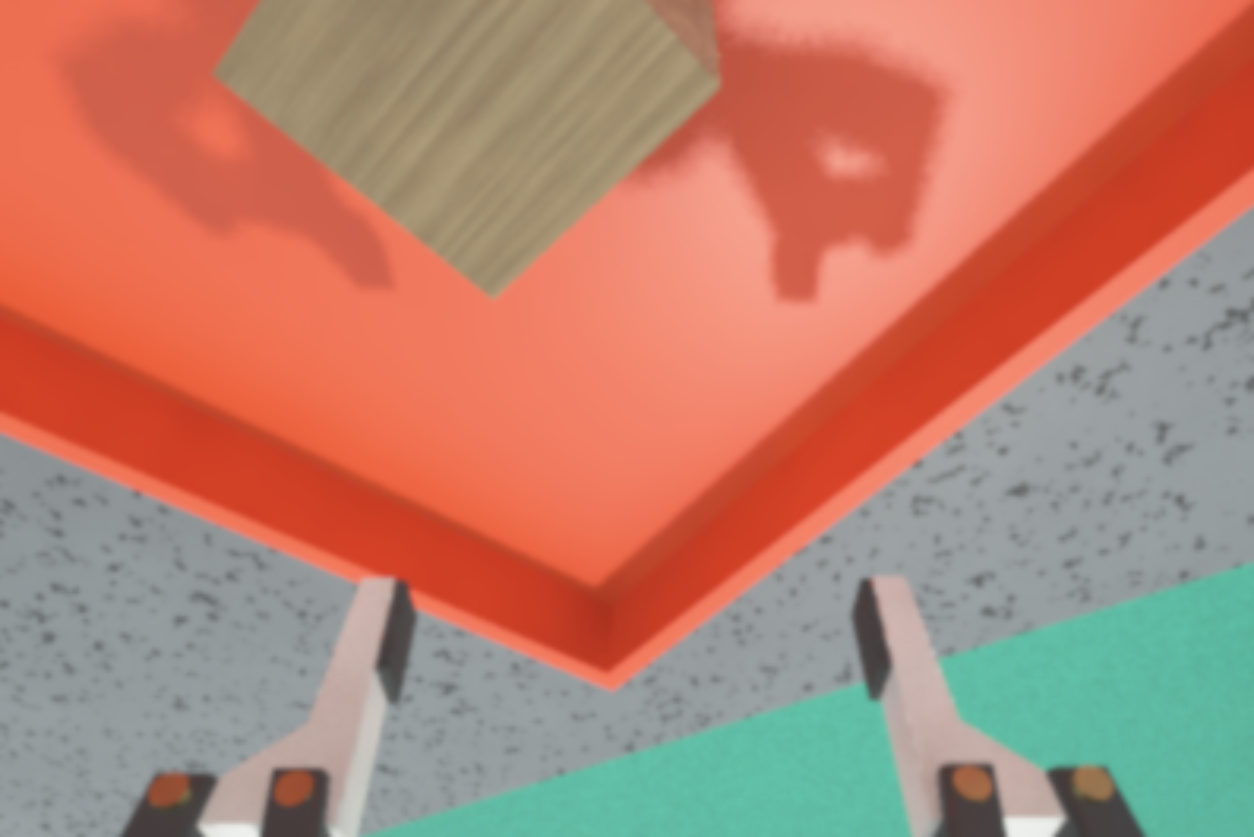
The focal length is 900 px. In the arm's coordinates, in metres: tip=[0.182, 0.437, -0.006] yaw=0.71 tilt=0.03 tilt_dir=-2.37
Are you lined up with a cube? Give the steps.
Cube: at (481, 64)
Going straight down, the gripper lands at: (643, 373)
Offset right in the image ≈ -0.017 m
Offset up in the image ≈ 0.072 m
Image right, in the arm's axes = (cos(yaw), sin(yaw)) = (cos(0.71), sin(0.71)) = (0.758, 0.652)
Image up, in the arm's axes = (-sin(yaw), cos(yaw)) = (-0.652, 0.758)
Move = offset right · image right + offset up · image up = -0.017 · (0.758, 0.652) + 0.072 · (-0.652, 0.758) = (-0.060, 0.043) m
New position = tip + move = (0.182, 0.437) + (-0.060, 0.043) = (0.122, 0.480) m
Distance to move = √((-0.060)² + 0.043²) = 0.074 m
Lined up (within 0.02 m)? 0.074 ≥ 0.02, so no
